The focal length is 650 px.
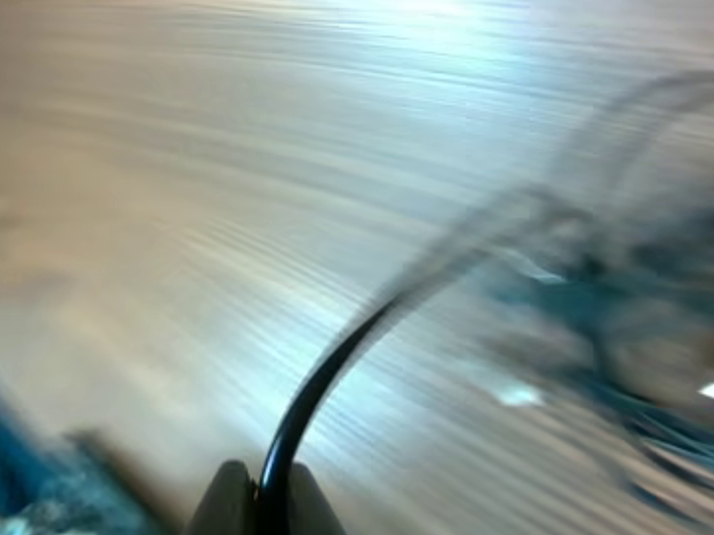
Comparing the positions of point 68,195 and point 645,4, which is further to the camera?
point 68,195

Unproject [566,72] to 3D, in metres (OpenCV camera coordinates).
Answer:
(0.079, -0.075, 0.258)

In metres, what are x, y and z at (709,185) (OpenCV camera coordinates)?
(0.119, -0.028, 0.236)

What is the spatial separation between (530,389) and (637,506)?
57mm

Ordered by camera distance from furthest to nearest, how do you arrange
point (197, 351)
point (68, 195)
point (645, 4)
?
point (68, 195) > point (197, 351) > point (645, 4)

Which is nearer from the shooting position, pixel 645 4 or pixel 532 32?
pixel 645 4

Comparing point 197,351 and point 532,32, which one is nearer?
point 532,32

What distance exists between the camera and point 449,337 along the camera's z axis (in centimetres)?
30.5

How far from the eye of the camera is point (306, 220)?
0.346 metres

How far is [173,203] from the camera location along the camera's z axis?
1.355ft

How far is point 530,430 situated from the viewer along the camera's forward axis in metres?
0.288

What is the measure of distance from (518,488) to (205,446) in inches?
8.66

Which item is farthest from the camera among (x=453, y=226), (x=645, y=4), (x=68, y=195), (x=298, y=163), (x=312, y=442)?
(x=68, y=195)

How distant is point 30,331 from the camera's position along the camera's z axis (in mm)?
568

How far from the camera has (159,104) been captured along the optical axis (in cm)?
40.8

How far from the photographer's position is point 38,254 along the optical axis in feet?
1.769

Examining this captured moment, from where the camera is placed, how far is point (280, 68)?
34.2 centimetres

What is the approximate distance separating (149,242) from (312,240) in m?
0.149

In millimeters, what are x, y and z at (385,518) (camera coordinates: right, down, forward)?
(14, 131, 343)

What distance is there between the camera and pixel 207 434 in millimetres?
425

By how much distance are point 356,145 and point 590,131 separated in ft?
0.360

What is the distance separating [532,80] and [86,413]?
44.3 cm

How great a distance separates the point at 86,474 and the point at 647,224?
0.438 m
